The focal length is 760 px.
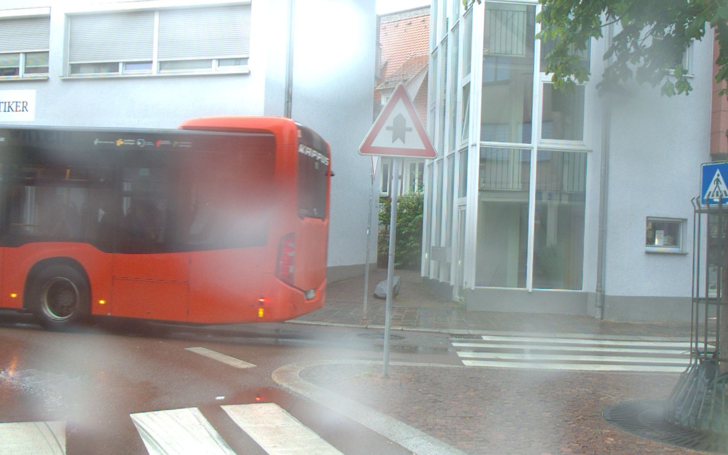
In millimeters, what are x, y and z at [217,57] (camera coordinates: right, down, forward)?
(-3156, -3481, 16257)

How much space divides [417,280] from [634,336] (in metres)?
9.83

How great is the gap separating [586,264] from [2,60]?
560 inches

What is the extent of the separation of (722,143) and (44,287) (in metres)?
13.3

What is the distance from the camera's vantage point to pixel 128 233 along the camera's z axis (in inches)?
414

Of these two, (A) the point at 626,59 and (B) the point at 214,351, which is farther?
(B) the point at 214,351

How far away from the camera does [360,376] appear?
7985mm

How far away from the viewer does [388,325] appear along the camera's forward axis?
1367 cm

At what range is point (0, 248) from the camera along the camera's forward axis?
10791mm

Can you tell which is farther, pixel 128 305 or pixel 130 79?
pixel 130 79

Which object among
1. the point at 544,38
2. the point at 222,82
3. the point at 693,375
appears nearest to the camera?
the point at 693,375

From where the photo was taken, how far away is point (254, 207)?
400 inches

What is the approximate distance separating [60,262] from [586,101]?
37.0ft

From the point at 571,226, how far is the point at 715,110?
12.5ft

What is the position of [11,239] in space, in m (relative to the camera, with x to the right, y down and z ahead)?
(-5.04, 0.16, 10.72)

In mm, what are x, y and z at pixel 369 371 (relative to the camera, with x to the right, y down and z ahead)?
(57, 1468, 8142)

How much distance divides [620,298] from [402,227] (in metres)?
11.6

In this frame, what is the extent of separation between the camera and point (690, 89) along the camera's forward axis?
27.4ft

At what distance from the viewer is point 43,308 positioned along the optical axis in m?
10.7

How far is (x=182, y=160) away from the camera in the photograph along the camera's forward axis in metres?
10.4

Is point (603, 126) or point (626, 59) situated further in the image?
point (603, 126)

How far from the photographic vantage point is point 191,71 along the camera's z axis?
53.9 feet

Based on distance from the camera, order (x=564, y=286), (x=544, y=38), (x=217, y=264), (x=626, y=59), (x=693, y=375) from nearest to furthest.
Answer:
(x=693, y=375) < (x=626, y=59) < (x=544, y=38) < (x=217, y=264) < (x=564, y=286)
